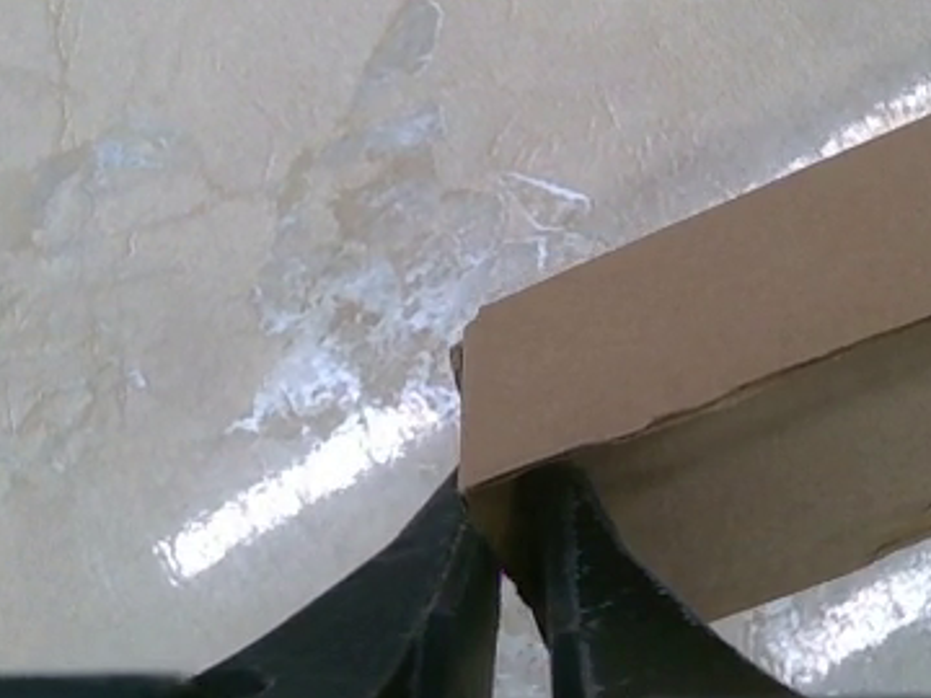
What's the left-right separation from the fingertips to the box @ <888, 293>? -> It comes to 1.9in right.
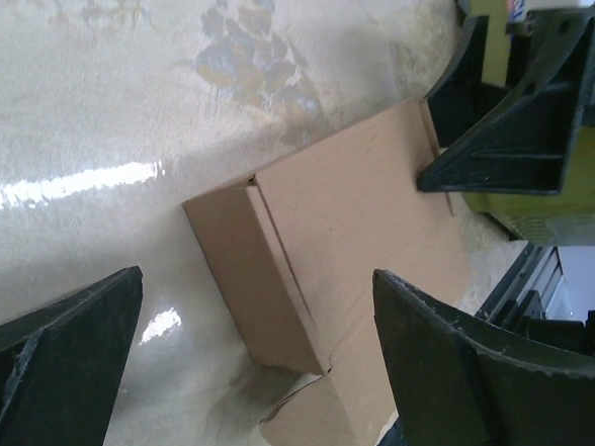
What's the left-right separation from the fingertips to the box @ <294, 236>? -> It comes to 0.6in right.
